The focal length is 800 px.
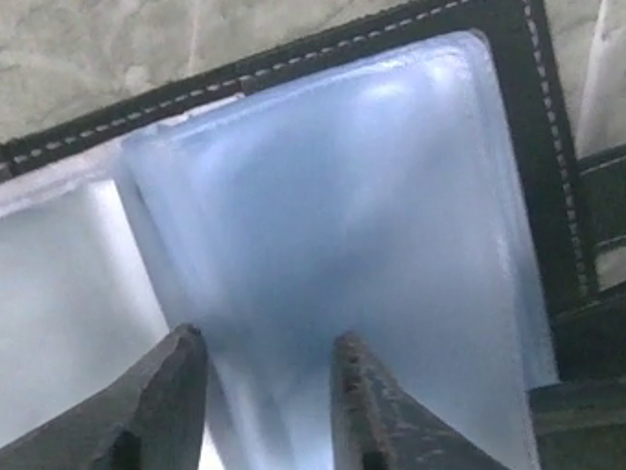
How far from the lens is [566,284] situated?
0.543ft

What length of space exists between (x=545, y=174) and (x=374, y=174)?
0.129 ft

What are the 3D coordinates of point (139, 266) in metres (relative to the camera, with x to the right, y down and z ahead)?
(-0.032, 0.006, 0.146)

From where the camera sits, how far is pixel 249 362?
0.486ft

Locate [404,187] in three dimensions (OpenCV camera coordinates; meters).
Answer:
(0.016, -0.009, 0.144)

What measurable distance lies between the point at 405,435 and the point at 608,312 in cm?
7.2

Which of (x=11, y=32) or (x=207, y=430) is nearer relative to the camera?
(x=11, y=32)

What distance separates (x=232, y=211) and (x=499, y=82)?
2.22 inches

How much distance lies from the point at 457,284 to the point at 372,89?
0.040 metres

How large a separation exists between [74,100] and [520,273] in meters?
0.088

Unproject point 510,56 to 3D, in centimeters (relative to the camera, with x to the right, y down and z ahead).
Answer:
(3.7, -3.4, 15.2)

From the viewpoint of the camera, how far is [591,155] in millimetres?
164

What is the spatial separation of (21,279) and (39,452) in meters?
0.064

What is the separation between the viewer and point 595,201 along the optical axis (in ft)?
0.539

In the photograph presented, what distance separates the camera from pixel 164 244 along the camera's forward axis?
0.467 ft

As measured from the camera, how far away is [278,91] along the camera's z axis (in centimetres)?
14.1

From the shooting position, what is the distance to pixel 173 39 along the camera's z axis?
0.459 feet

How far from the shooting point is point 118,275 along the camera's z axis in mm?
146

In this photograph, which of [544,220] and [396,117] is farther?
[544,220]

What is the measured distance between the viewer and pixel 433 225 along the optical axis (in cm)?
14.7

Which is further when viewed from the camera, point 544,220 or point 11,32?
point 544,220
